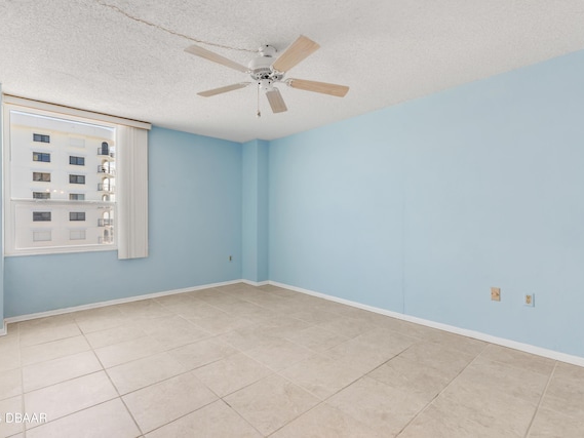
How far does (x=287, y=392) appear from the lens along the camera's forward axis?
2.08 meters

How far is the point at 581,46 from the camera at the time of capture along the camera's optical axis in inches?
95.0

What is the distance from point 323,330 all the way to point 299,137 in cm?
304

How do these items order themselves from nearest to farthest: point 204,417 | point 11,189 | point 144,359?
1. point 204,417
2. point 144,359
3. point 11,189

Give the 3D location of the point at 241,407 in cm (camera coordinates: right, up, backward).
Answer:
(-32, -121, -192)

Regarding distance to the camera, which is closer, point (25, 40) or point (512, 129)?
point (25, 40)

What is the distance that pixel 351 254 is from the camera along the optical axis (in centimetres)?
415

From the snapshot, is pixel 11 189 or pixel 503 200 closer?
pixel 503 200

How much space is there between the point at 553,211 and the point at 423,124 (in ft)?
4.99

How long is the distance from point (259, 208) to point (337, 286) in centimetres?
198

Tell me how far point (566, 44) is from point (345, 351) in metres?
3.11

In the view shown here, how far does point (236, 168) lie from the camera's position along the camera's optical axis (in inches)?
217

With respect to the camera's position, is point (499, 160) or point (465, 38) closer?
point (465, 38)

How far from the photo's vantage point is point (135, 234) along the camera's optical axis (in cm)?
433

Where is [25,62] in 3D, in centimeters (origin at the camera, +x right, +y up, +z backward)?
(-232, 137, -262)

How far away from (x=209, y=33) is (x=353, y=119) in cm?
241

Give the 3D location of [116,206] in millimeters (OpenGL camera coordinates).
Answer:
(-2481, 175, -4243)

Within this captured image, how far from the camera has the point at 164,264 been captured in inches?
184

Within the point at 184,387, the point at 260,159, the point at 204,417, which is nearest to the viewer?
the point at 204,417

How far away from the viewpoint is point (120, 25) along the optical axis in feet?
6.88

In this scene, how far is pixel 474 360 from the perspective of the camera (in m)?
2.55

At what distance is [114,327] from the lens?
10.8 ft

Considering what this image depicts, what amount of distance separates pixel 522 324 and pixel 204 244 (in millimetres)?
4340
